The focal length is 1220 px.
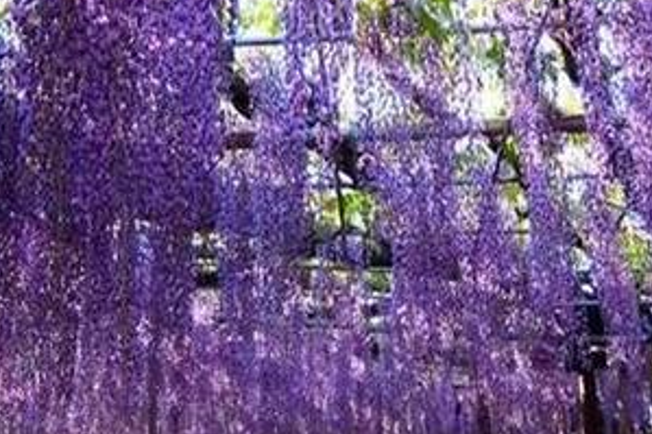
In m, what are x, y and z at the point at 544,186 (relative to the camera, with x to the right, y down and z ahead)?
(1.49, -0.21, 8.28)

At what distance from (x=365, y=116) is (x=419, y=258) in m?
1.95

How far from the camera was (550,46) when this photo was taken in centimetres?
694

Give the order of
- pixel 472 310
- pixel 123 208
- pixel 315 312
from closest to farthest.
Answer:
pixel 123 208
pixel 472 310
pixel 315 312

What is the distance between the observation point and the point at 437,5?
6.39 metres

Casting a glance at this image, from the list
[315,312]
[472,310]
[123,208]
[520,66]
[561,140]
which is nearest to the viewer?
[123,208]

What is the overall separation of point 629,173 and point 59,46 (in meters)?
4.48

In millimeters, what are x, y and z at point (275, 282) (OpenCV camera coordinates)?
(-375, 492, 9211)

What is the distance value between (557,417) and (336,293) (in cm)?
484

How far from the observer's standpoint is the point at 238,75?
7264 mm

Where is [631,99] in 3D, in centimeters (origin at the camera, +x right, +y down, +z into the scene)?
(169, -65, 665)

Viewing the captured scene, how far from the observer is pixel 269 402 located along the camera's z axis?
14687 millimetres

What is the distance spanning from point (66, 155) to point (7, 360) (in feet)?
14.8

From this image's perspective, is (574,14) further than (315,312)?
No

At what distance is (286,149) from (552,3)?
223 centimetres

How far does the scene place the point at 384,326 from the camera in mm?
13181

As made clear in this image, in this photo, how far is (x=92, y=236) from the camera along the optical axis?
574 cm

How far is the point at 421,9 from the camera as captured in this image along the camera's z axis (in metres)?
6.37

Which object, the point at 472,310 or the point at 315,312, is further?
the point at 315,312

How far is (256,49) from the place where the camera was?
735 centimetres

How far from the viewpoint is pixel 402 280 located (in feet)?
31.7

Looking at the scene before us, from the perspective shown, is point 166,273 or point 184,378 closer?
point 166,273

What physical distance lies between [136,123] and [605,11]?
8.05 feet
